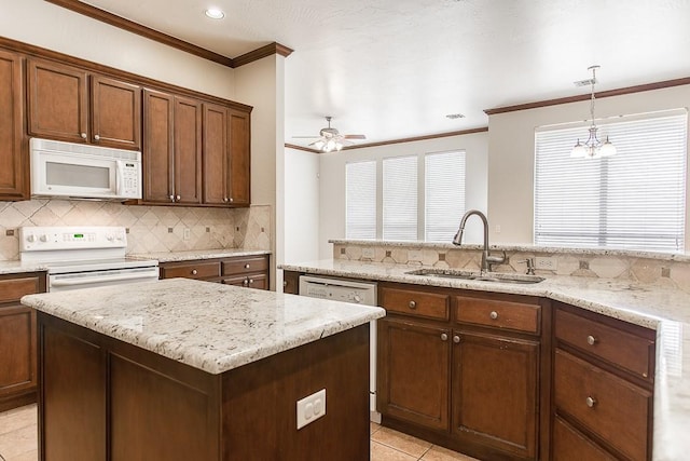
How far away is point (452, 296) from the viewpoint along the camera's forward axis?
7.22 feet

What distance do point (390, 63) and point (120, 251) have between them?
3.16 metres

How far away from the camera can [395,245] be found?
3055mm

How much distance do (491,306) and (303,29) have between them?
2.75 meters

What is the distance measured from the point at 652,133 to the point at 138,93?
5.44 m

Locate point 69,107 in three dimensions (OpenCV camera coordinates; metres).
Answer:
(-2.00, -0.89, 2.96)

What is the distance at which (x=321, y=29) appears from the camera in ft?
11.5

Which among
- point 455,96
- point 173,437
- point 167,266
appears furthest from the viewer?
point 455,96

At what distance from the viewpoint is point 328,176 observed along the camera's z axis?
29.1 ft

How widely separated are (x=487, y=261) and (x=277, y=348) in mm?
1923

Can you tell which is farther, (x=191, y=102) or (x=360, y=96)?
(x=360, y=96)

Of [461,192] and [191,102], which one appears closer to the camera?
[191,102]

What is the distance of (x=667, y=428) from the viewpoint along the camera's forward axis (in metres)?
0.55

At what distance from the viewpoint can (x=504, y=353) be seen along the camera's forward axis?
81.2 inches

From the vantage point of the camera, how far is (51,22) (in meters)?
3.03

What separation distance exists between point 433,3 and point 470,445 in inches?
118

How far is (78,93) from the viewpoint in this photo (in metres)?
3.00

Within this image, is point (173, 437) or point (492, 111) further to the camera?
point (492, 111)

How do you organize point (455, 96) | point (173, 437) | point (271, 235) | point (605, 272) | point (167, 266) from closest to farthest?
1. point (173, 437)
2. point (605, 272)
3. point (167, 266)
4. point (271, 235)
5. point (455, 96)

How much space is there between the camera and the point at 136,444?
116cm

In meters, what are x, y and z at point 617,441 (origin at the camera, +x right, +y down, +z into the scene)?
(1.01, 0.78, 1.51)

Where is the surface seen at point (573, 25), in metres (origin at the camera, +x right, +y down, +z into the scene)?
(1.89, -1.70, 3.38)

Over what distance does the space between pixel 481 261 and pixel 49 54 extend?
328 centimetres
